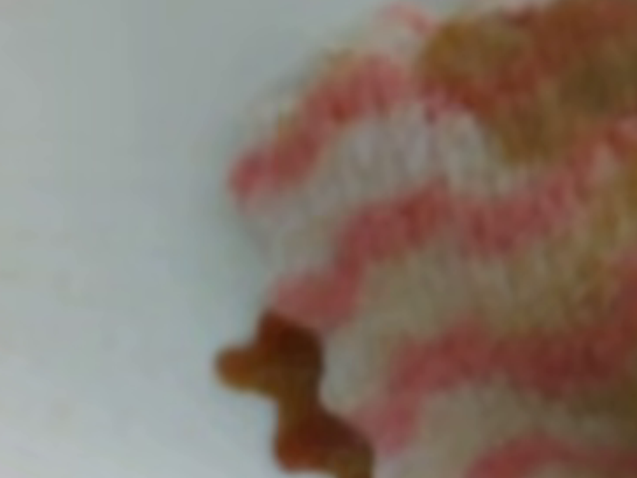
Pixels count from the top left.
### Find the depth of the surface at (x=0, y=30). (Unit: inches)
4.4in

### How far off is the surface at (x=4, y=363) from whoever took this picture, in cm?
12.0cm

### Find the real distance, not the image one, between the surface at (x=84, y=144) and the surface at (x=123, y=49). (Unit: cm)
1.1cm

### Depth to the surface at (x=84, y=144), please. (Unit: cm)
11.5cm

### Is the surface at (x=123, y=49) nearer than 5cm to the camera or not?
no

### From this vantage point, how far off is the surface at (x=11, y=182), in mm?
115mm

